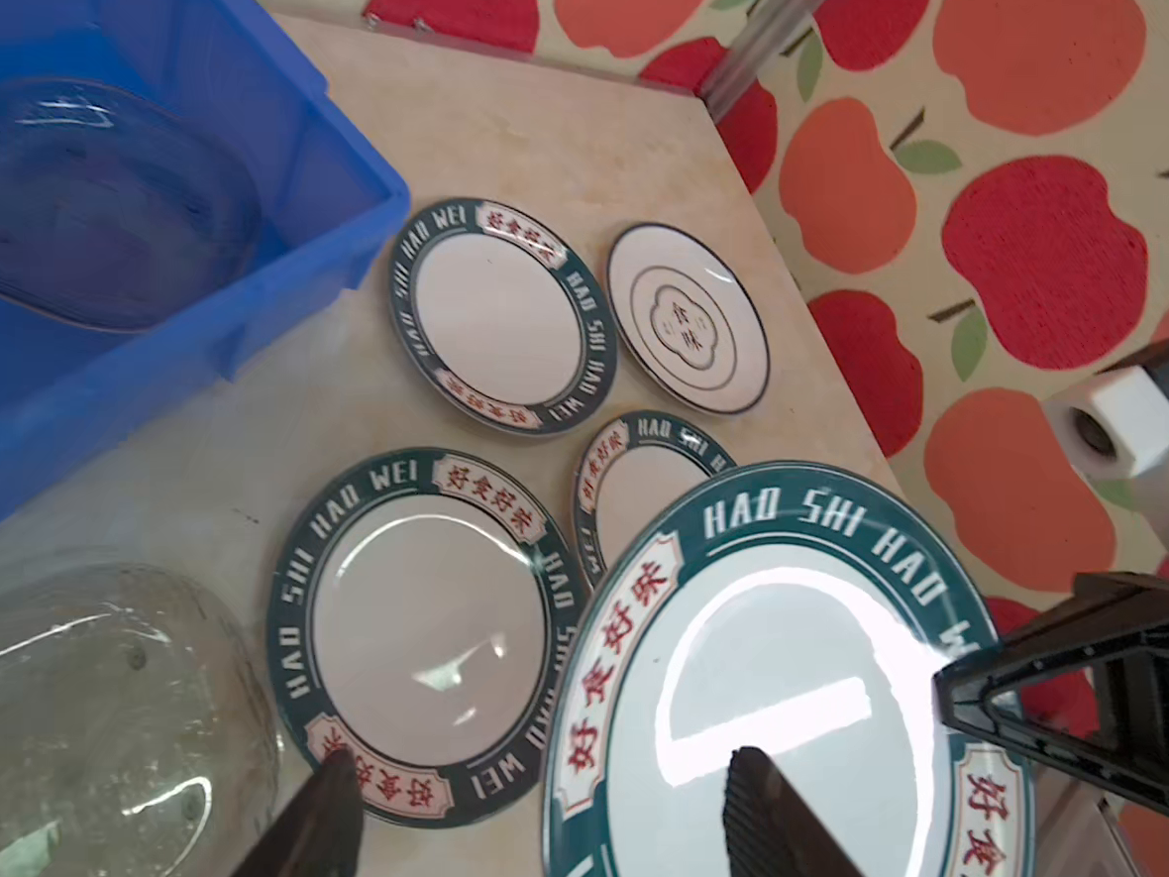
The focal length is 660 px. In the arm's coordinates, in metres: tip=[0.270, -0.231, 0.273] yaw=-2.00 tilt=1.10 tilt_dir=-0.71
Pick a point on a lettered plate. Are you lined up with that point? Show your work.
Lettered plate: pixel (783, 613)
Going straight down, the gripper lands at: (252, 825)
Gap right in the picture ≈ 0.128 m
Gap up in the picture ≈ 0.053 m
Picture right, in the arm's axes = (cos(yaw), sin(yaw)) = (cos(-2.00), sin(-2.00)) = (-0.416, -0.909)
Picture up, in the arm's axes = (-sin(yaw), cos(yaw)) = (0.909, -0.416)
Move = gap right × picture right + gap up × picture up = 0.128 × (-0.416, -0.909) + 0.053 × (0.909, -0.416) = (-0.005, -0.138) m
New position = tip + move = (0.270, -0.231) + (-0.005, -0.138) = (0.265, -0.369) m
Distance to move = √((-0.005)² + (-0.138)²) = 0.138 m
Lined up (within 0.02 m)? 0.138 ≥ 0.02, so no
